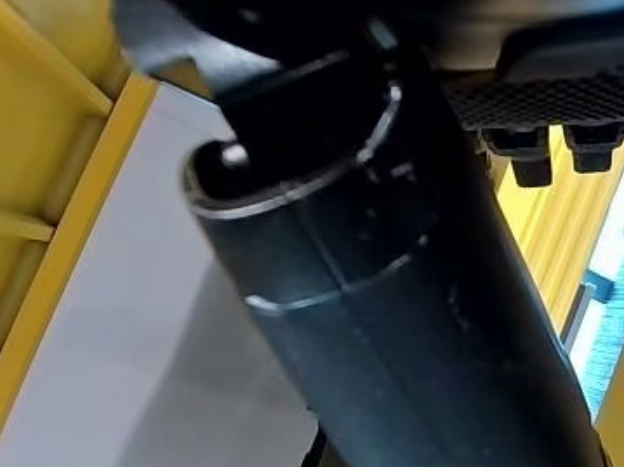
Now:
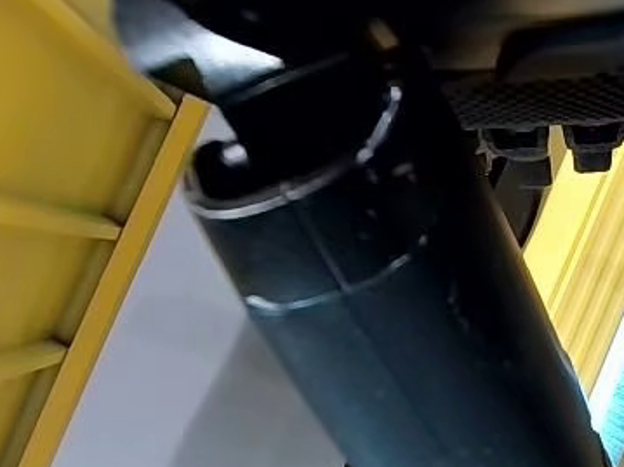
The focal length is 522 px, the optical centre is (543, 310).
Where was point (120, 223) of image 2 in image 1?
[53, 223]
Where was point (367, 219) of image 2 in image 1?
on the gripper
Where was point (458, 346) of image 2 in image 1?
on the gripper
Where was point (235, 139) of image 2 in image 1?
on the gripper
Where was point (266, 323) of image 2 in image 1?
on the gripper
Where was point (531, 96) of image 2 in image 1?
on the gripper
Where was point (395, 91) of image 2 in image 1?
on the gripper
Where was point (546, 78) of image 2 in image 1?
on the gripper
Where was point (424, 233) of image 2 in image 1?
on the gripper
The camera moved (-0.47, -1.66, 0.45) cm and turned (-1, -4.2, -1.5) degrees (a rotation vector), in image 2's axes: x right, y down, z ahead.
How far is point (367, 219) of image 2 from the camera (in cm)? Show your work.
Same point in image 1: it moves with the camera, so can't triangulate
Depth ≈ 5.8 cm
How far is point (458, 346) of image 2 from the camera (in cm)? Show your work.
Same point in image 1: it moves with the camera, so can't triangulate
Depth ≈ 6.5 cm
